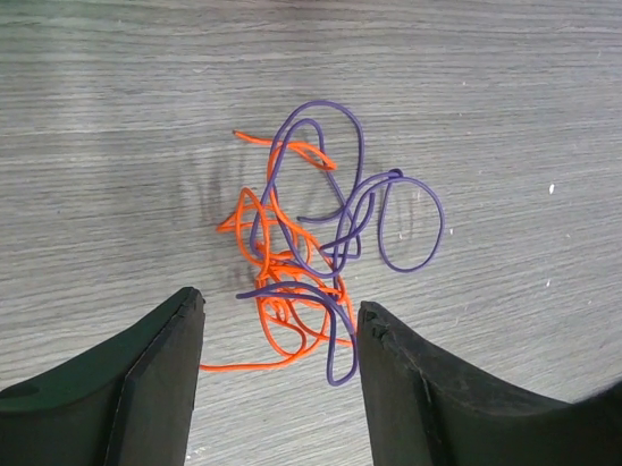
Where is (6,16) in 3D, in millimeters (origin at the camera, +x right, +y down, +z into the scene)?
(-105, -74, 164)

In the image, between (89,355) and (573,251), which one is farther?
(573,251)

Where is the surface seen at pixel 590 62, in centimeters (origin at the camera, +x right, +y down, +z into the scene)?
(16.7, -10.2, 30.2)

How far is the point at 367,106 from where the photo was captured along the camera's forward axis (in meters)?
0.236

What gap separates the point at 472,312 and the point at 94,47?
242 mm

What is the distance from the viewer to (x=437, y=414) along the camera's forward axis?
67 mm

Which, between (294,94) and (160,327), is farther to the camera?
(294,94)

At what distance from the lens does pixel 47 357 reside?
0.189 metres

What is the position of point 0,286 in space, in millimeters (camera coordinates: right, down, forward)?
(-117, 20, 177)

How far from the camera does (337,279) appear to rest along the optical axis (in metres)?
0.210

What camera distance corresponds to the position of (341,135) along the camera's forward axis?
23.3cm

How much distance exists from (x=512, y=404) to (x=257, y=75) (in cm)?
17.7

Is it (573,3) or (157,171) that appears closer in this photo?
(157,171)

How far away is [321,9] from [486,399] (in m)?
0.192

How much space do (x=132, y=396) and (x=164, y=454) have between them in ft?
0.094

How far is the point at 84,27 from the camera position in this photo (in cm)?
17.5

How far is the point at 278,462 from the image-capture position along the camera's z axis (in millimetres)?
251

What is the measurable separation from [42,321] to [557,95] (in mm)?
295

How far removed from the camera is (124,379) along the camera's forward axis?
78mm

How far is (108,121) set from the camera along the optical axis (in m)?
0.185

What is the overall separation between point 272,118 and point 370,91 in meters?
0.052

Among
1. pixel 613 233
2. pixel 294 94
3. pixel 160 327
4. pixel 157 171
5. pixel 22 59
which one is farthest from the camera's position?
pixel 613 233

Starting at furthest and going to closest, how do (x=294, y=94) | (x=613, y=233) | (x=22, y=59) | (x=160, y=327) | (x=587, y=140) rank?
1. (x=613, y=233)
2. (x=587, y=140)
3. (x=294, y=94)
4. (x=22, y=59)
5. (x=160, y=327)
